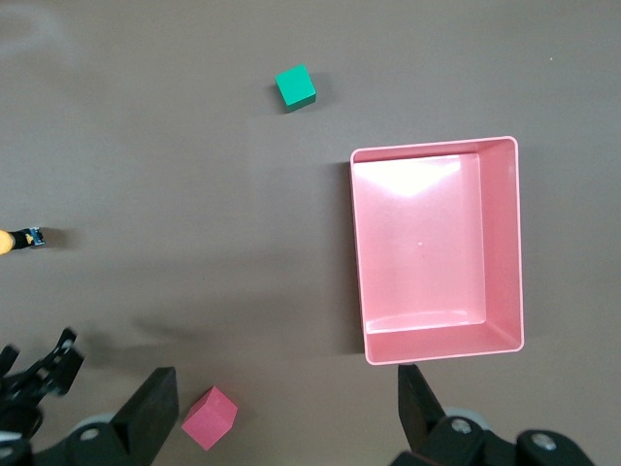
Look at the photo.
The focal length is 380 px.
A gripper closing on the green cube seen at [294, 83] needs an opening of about 4.9 cm.
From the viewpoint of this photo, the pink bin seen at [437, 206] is 63.8 cm away.
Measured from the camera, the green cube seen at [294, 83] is 57.1 cm away.
